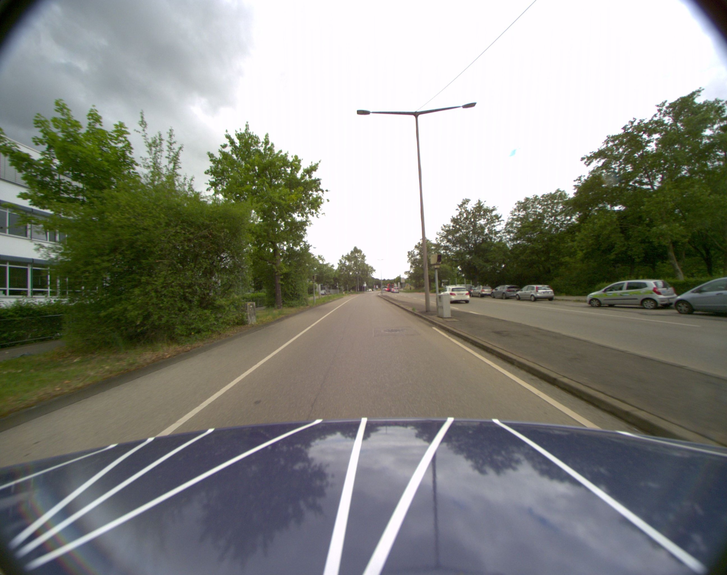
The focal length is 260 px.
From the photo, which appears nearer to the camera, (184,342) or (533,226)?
(184,342)

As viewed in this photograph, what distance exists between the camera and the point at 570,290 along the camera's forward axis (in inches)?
1212

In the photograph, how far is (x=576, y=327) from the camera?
9.86m

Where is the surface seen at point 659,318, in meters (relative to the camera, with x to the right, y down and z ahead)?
(13.54, 1.29, 11.72)

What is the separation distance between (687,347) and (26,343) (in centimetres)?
2016

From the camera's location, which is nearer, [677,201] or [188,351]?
[188,351]

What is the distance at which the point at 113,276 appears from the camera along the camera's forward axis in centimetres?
544

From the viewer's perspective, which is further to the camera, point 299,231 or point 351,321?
point 299,231

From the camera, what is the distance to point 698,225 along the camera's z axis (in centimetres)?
2223

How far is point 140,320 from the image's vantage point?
576cm

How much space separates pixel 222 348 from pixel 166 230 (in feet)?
11.9

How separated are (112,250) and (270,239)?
12.5m

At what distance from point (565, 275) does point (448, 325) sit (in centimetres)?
3189

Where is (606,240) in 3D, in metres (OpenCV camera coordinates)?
(27.72, -5.75, 29.31)

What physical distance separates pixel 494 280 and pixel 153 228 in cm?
5290

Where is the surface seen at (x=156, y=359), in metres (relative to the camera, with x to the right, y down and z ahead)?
(-4.99, 1.65, 6.11)

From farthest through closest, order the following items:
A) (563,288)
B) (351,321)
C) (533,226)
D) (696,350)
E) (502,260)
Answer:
(502,260) > (533,226) > (563,288) > (351,321) > (696,350)

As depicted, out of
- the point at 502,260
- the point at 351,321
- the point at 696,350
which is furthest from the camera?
the point at 502,260

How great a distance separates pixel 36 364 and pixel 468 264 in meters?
44.0

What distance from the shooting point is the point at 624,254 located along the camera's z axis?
31.5 metres

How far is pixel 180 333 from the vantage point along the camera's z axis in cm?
658

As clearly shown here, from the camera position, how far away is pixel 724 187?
22.6 m

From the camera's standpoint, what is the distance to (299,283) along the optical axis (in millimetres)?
20516
